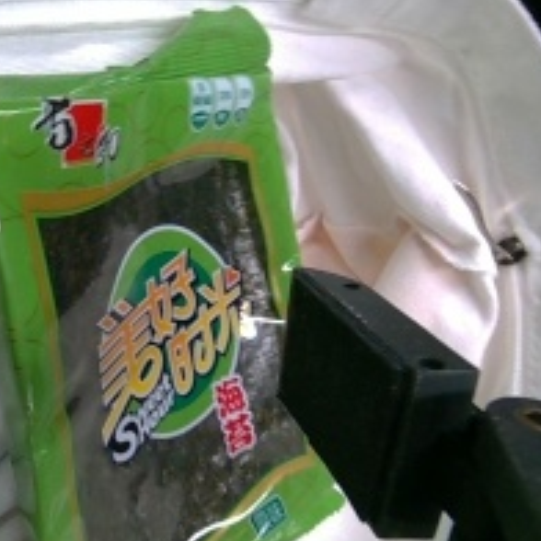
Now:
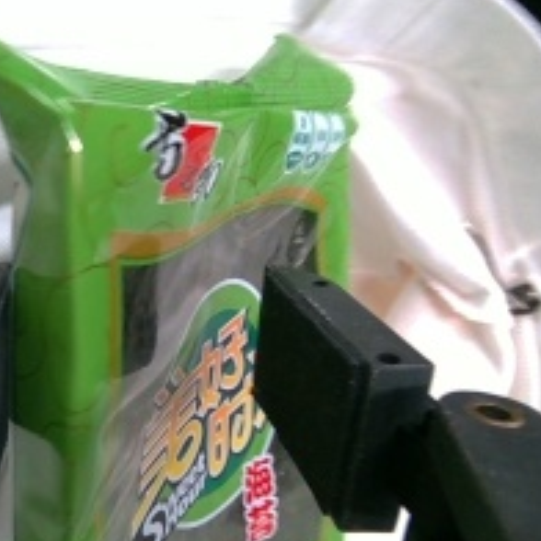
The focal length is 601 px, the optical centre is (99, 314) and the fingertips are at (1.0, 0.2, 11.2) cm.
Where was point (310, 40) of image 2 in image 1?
[309, 14]
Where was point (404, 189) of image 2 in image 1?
[401, 150]
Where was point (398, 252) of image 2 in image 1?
[397, 210]
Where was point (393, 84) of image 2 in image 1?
[391, 53]
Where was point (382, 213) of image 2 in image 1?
[380, 173]
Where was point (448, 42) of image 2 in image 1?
[438, 14]
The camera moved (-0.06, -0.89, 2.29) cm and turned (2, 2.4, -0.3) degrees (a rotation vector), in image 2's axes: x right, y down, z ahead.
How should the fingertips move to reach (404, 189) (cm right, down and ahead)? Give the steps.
Match in image 1: (401, 150)
Lens distortion: small
Corrected for the turn = (401, 150) rotated by (-2, -2.4, 0.3) degrees = (368, 177)
Disparity in x = 368 - 404 = -36 px
Pixels from centre = 368 - 99 = 269 px
Depth = (focal length × move right - pixels from centre × move ahead) / disparity = (601 × (-0.06) - 269 × 2.29) / (-36) = (-36.06 - 616.01) / (-36) = -652.07 / (-36) = 18.1 cm
Right of the camera = (x - centre x) × depth / focal length = (404 - 99) × 18.1 / 601 = 9.2 cm
Down from the camera = (y - centre y) × depth / focal length = (189 - 314) × 18.1 / 601 = -3.8 cm
Offset = (right, down, depth) - fingertips = (9.2, -3.8, 18.1) - (1.0, 0.2, 11.2) = (8.2, -4.0, 6.9) cm
If I closed now, would that point be between the fingertips? no
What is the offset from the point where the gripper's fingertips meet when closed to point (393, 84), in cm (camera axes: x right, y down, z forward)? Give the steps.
Match in image 1: (391, 53)
Lens distortion: small
Corrected for the turn = (391, 53) rotated by (-2, -2.4, 0.3) degrees = (358, 84)
Disparity in x = 358 - 393 = -35 px
Pixels from centre = 358 - 99 = 259 px
Depth = (focal length × move right - pixels from centre × move ahead) / disparity = (601 × (-0.06) - 259 × 2.29) / (-35) = (-36.06 - 593.11) / (-35) = -629.17 / (-35) = 18.0 cm
Right of the camera = (x - centre x) × depth / focal length = (393 - 99) × 18.0 / 601 = 8.8 cm
Down from the camera = (y - centre y) × depth / focal length = (84 - 314) × 18.0 / 601 = -6.9 cm
Offset = (right, down, depth) - fingertips = (8.8, -6.9, 18.0) - (1.0, 0.2, 11.2) = (7.8, -7.1, 6.8) cm
If I closed now, would that point be between the fingertips? no
